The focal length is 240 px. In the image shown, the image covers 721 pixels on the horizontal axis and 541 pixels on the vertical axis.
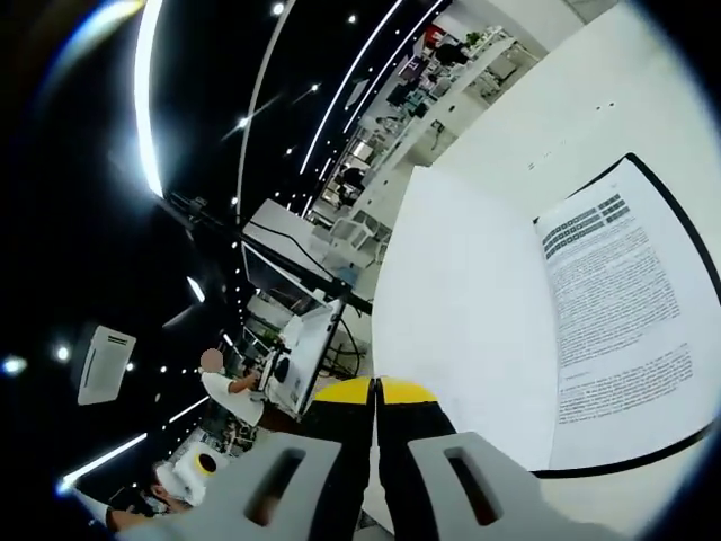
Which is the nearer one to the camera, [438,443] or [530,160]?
[438,443]

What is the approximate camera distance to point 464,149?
0.693 metres

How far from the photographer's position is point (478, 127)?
66.9 cm

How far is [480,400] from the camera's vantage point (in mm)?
218

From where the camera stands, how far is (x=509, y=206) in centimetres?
35.1

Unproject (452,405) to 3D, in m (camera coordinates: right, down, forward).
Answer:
(0.101, 0.160, 0.250)

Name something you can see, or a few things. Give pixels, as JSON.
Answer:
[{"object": "printed page", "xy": [613, 306]}]

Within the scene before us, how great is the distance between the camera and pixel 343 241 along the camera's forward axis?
3.531 meters

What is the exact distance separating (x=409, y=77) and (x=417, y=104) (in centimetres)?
94.8

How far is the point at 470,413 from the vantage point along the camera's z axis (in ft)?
0.719

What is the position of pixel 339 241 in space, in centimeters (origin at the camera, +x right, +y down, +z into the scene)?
(-46.1, -51.1, 355.7)

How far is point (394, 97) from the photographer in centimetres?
445.7

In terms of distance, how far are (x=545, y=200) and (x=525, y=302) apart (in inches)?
6.72

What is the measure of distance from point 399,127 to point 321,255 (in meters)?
3.775

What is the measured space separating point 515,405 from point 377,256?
3.392 m

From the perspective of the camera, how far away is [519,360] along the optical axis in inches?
7.92

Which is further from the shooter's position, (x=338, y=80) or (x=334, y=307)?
(x=338, y=80)

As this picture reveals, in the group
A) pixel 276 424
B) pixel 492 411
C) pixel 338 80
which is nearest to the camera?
pixel 492 411
